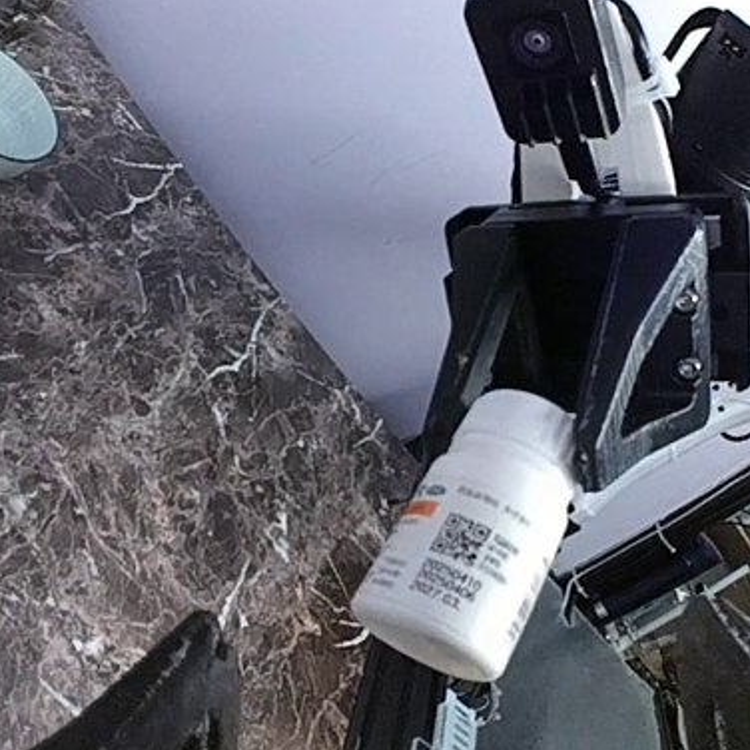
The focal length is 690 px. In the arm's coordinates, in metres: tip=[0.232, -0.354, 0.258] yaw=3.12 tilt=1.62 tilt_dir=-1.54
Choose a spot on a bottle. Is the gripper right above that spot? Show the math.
Bottle: at (447, 593)
Spot straight below the gripper: below the picture
Error right in the picture ≈ 0.007 m
Error up in the picture ≈ 0.021 m
Picture right, in the arm's axes = (cos(yaw), sin(yaw)) = (cos(3.12), sin(3.12)) = (-1.000, 0.022)
Picture up, in the arm's axes = (-sin(yaw), cos(yaw)) = (-0.022, -1.000)
Move = error right × picture right + error up × picture up = 0.007 × (-1.000, 0.022) + 0.021 × (-0.022, -1.000) = (-0.007, -0.021) m
Target = tip + move = (0.232, -0.354) + (-0.007, -0.021) = (0.225, -0.375) m
Length of the move = √((-0.007)² + (-0.021)²) = 0.022 m
Lined up (within 0.02 m)? 0.022 ≥ 0.02, so no
